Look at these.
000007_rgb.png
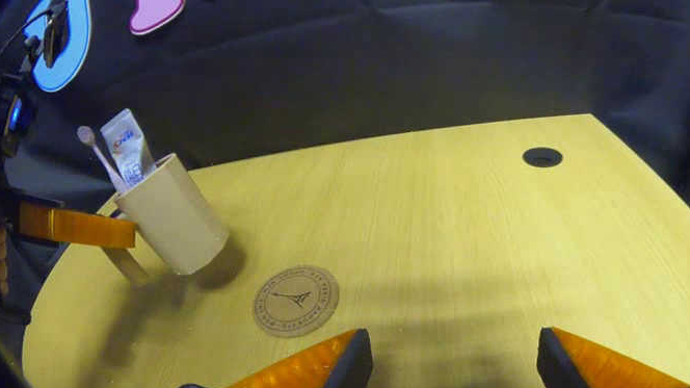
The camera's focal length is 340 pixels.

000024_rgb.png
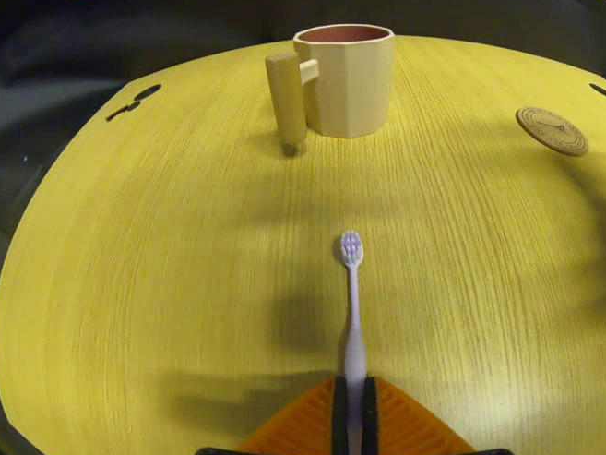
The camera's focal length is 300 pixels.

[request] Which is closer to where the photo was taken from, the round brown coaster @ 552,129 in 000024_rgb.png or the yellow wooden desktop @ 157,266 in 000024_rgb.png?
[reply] the yellow wooden desktop
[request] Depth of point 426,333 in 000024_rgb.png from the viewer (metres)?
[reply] 0.133m
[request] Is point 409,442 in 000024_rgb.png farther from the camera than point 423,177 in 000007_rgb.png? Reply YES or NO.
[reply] NO
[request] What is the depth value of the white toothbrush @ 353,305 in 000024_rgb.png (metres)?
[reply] 0.147m
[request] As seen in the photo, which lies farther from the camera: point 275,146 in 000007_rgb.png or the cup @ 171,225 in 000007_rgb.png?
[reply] point 275,146 in 000007_rgb.png
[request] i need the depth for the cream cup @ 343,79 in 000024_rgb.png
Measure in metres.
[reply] 0.182m
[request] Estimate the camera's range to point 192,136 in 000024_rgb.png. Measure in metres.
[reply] 0.277m
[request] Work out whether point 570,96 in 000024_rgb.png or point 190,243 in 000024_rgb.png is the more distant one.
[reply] point 570,96 in 000024_rgb.png
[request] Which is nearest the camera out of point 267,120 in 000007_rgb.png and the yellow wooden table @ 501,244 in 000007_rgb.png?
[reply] the yellow wooden table @ 501,244 in 000007_rgb.png
